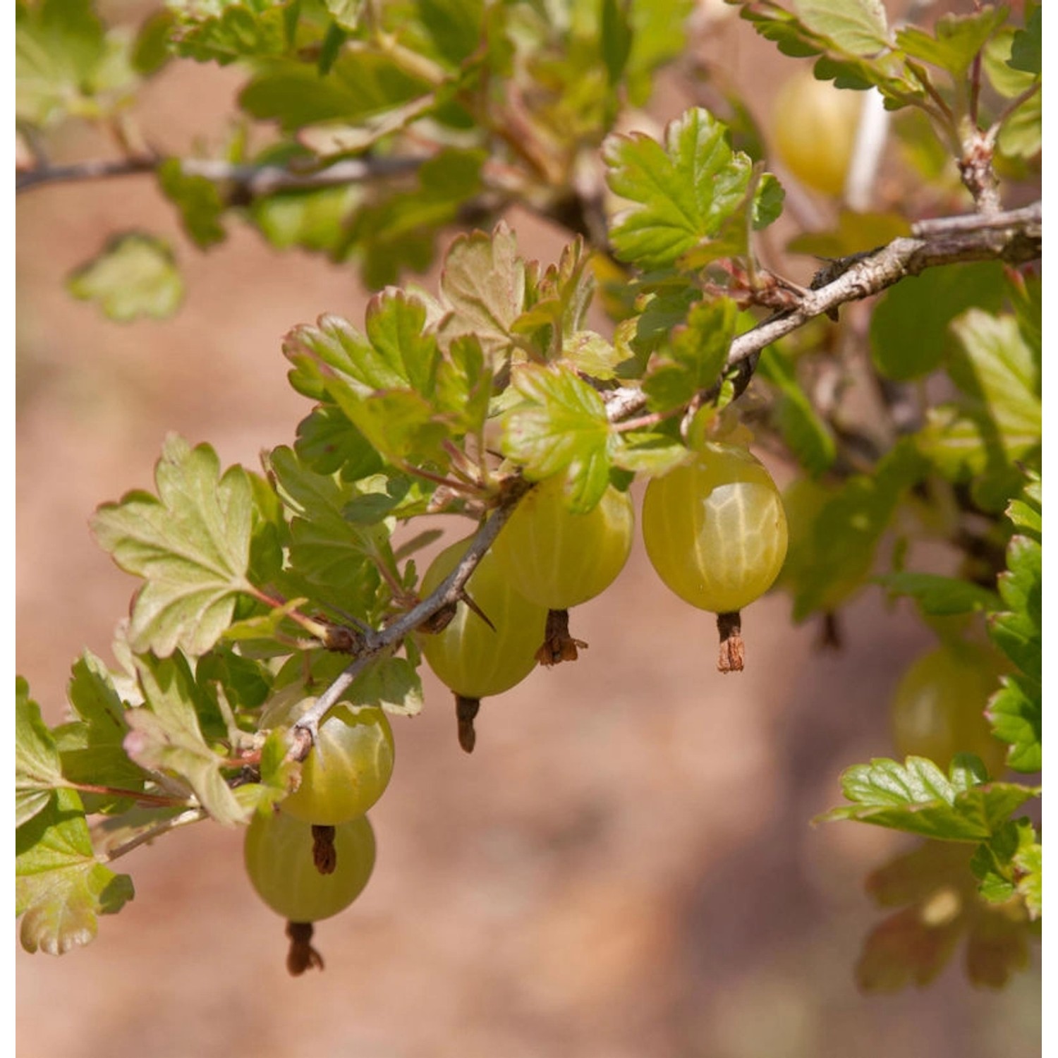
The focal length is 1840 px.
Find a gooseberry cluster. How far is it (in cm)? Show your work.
Position in the image: (503, 649)
Opposite edges: (250, 870), (749, 455)
Span in the image = √((749 - 250)² + (870 - 455)²) = 649 px
Actual span ≈ 8.4 cm
Distance = focal length × actual span / span in the image = 1840 × 8.4 / 649 = 23.8 cm
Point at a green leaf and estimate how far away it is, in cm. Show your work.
Position in the image: (929, 798)
Opposite edges: (817, 817), (1037, 795)
Span in the image = √((1037 - 817)² + (817 - 795)²) = 221 px
Actual span ≈ 2.8 cm
Distance = focal length × actual span / span in the image = 1840 × 2.8 / 221 = 23.3 cm
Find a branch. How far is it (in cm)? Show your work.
Position in the image: (876, 278)
Opposite edges: (606, 402), (1041, 205)
Span in the image = √((1041 - 606)² + (402 - 205)²) = 478 px
Actual span ≈ 6.1 cm
Distance = focal length × actual span / span in the image = 1840 × 6.1 / 478 = 23.5 cm
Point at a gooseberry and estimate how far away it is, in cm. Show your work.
Position in the image: (716, 534)
Opposite edges: (708, 444), (729, 670)
Span in the image = √((729 - 708)² + (670 - 444)²) = 227 px
Actual span ≈ 2.9 cm
Distance = focal length × actual span / span in the image = 1840 × 2.9 / 227 = 23.5 cm
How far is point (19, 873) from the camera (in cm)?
23.6
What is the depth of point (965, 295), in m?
0.320
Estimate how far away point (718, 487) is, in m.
0.237
